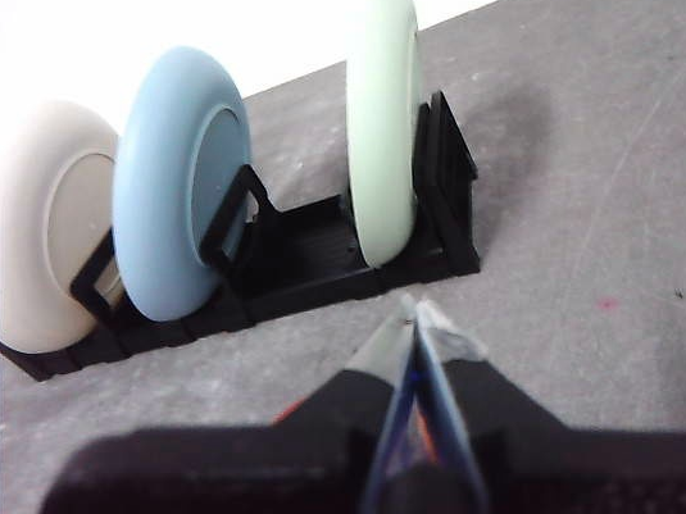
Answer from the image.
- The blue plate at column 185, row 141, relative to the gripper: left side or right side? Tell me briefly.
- Easy: left.
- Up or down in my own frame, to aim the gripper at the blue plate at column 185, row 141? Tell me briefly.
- It's down.
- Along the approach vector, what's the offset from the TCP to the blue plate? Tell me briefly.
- Approximately 237 mm.
